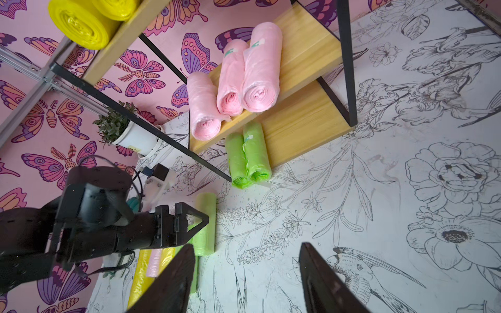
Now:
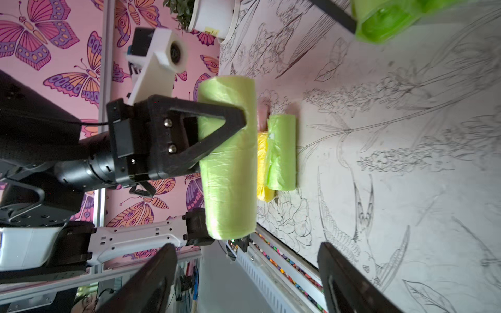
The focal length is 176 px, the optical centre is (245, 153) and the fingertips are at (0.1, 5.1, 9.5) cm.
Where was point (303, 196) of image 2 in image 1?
[201, 298]
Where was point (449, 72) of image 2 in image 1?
[267, 207]
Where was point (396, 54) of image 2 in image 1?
[250, 195]
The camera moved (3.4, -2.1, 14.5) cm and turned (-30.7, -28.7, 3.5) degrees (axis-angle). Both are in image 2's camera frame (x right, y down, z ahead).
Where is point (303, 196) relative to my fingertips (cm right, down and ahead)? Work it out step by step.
Same point in image 1: (201, 298)
Lens distortion: small, but non-square pixels can throw off triangulation
Depth: about 32.4 cm
Right of the camera: about 10.6 cm
Down from the camera: about 7.4 cm
Offset = (right, down, depth) - fingertips = (10.6, 7.4, 32.4) - (0.1, 5.1, 9.5) = (10.5, 2.3, 22.9) cm
Between the fingers? no
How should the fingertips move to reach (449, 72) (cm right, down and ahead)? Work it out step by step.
Same point in image 1: (267, 207)
Lens distortion: small
With the camera's turn undone = (267, 207) rotated by (30.7, 28.7, -3.5) degrees = (374, 104)
Parallax in x = 374 - 449 = -75 px
Pixels from centre = 374 - 245 = 129 px
Depth = (focal length * move right - pixels from centre * move ahead) / parallax = (176 * 3.4 - 129 * 14.5) / (-75) = (598.4 - 1870.5) / (-75) = -1272.1 / (-75) = 17.0 cm
Right of the camera: about 19.8 cm
Down from the camera: about -7.3 cm
Offset = (right, down, depth) - fingertips = (19.8, -7.3, 17.0) - (0.1, 5.1, 9.5) = (19.7, -12.4, 7.5) cm
Between the fingers? no
